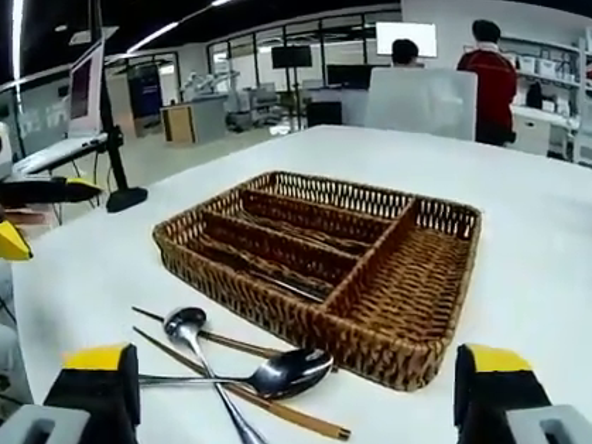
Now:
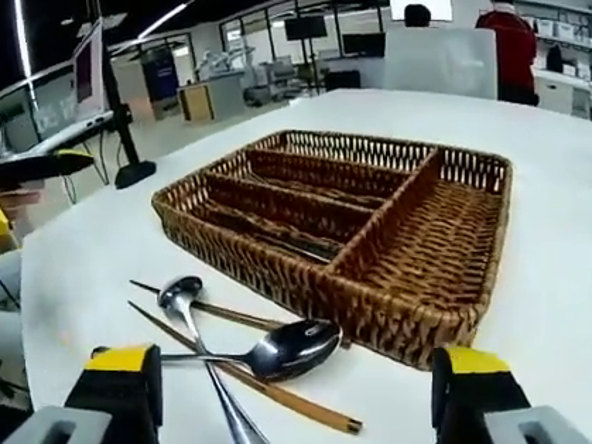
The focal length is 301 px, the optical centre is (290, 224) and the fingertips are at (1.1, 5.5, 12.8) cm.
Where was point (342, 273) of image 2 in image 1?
[333, 311]
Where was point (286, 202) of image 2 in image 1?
[278, 244]
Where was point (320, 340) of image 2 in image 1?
[316, 365]
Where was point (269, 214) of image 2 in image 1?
[262, 252]
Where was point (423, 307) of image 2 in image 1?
[399, 340]
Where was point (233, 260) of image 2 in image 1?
[235, 296]
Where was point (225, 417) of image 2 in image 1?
[236, 431]
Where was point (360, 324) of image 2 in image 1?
[347, 353]
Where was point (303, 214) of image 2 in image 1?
[294, 256]
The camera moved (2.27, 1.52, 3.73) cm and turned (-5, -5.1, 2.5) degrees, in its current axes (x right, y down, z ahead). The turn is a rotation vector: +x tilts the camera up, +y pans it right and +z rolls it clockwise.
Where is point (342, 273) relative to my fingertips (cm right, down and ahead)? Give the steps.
In image 1: (333, 311)
Lens distortion: small
Corrected for the turn = (333, 311) rotated by (5, 5.1, -2.5) degrees = (363, 282)
Shift in x = 363 - 342 = 21 px
Pixels from centre = 363 - 290 = 73 px
Depth = (focal length * move right - pixels from centre * move ahead) / shift = (301 * 2.27 - 73 * 3.73) / 21 = (683.27 - 272.29) / 21 = 410.98 / 21 = 19.6 cm
Right of the camera ~ 3.5 cm
Down from the camera ~ 3.3 cm
From the fingertips = (right, down, depth) - fingertips = (3.5, 3.3, 19.6) - (1.1, 5.5, 12.8) = (2.4, -2.2, 6.8) cm
Would the fingertips close on that exact spot? no
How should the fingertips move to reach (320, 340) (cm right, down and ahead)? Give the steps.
In image 1: (316, 365)
Lens distortion: noticeable, but triangulation still works here
Corrected for the turn = (316, 365) rotated by (5, 5.1, -2.5) degrees = (347, 334)
Shift in x = 347 - 320 = 27 px
Pixels from centre = 347 - 290 = 57 px
Depth = (focal length * move right - pixels from centre * move ahead) / shift = (301 * 2.27 - 57 * 3.73) / 27 = (683.27 - 212.61) / 27 = 470.66 / 27 = 17.4 cm
Right of the camera ~ 1.9 cm
Down from the camera ~ 7.1 cm
From the fingertips = (right, down, depth) - fingertips = (1.9, 7.1, 17.4) - (1.1, 5.5, 12.8) = (0.8, 1.6, 4.6) cm
Would the fingertips close on that exact spot? no
